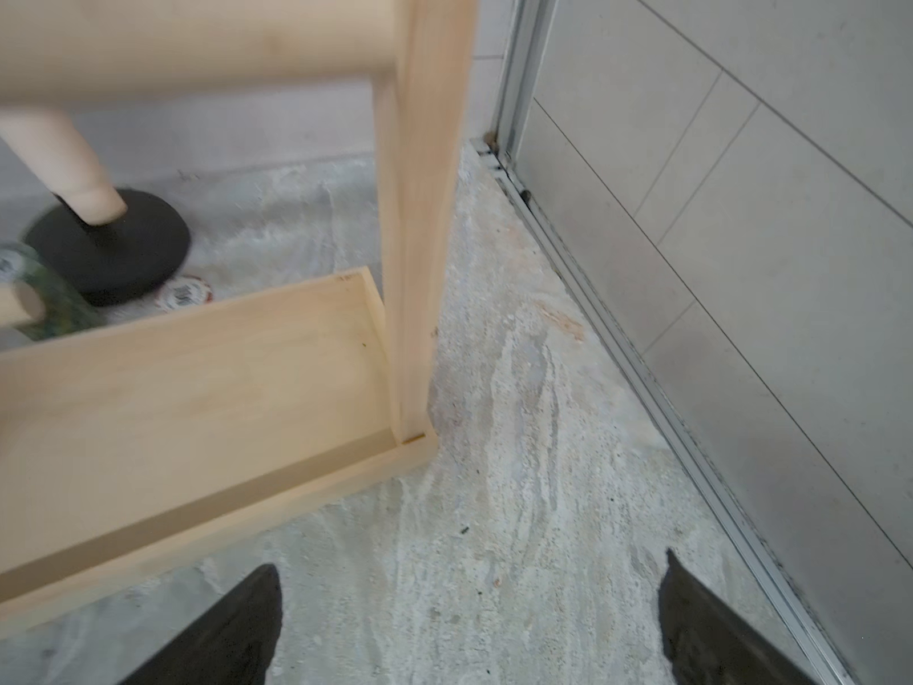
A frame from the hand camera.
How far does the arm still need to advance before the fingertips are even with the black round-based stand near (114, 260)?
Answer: Around 24.5 cm forward.
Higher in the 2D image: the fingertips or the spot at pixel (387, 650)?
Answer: In the 2D image, the fingertips appear higher than the spot at pixel (387, 650).
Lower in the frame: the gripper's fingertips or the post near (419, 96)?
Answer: In the frame, the gripper's fingertips appear lower than the post near (419, 96).
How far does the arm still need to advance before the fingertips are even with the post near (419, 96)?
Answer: Around 3.7 cm forward.
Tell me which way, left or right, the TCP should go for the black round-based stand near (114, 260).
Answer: Left, that's it.
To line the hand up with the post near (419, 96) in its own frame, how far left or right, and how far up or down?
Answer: It's 1.1 cm to the left and 9.9 cm up.
